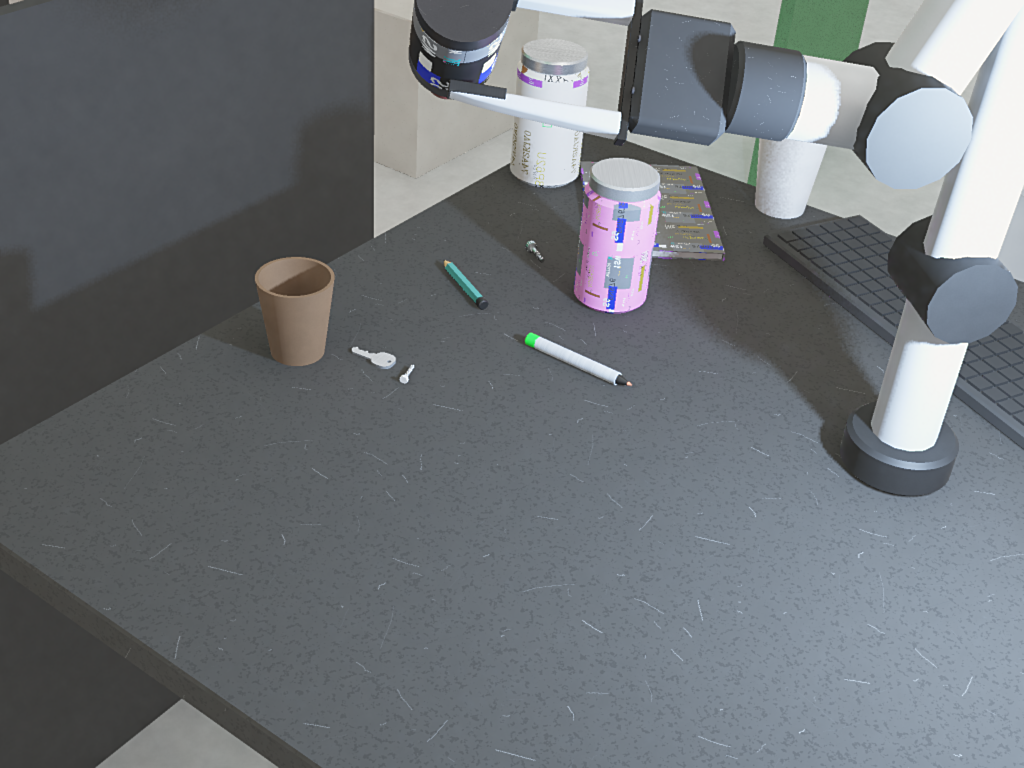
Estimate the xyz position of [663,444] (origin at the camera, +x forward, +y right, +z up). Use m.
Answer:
(1.090, 0.128, -0.051)

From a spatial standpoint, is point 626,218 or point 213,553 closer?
point 213,553

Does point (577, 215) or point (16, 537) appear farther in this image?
point (577, 215)

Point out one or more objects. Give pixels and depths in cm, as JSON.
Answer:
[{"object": "key", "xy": [376, 358], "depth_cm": 115.9}, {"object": "pencil", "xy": [466, 285], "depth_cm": 125.8}]

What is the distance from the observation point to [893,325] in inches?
48.84

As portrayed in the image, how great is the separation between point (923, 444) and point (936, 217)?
0.20 m

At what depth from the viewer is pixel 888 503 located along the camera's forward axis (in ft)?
3.43

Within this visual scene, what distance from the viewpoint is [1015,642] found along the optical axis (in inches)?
36.56

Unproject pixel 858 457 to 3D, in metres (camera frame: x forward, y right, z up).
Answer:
(1.057, 0.283, -0.060)

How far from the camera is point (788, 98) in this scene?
2.644 ft

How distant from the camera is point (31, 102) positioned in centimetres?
134.7

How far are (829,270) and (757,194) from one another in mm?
168

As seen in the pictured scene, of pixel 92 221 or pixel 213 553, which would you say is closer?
pixel 213 553

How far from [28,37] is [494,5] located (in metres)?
0.76

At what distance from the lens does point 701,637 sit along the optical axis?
913 mm

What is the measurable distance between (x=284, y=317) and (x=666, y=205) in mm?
501

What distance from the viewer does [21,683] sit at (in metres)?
1.69

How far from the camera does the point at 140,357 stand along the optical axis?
1630mm
